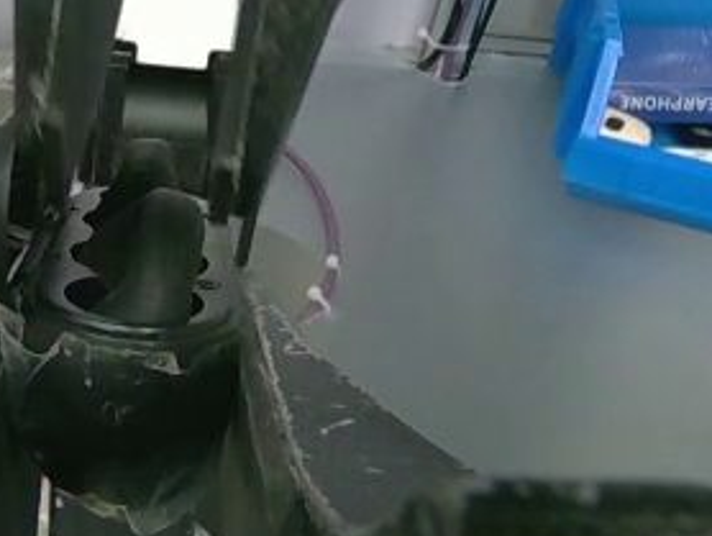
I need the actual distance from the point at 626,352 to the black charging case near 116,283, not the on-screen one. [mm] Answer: 524
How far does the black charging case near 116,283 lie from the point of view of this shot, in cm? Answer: 12
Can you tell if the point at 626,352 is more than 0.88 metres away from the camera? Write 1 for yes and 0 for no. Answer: 0
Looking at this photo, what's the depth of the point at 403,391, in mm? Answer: 545
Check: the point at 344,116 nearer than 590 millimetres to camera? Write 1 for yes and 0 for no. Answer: 0
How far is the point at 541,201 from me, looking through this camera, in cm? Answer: 71
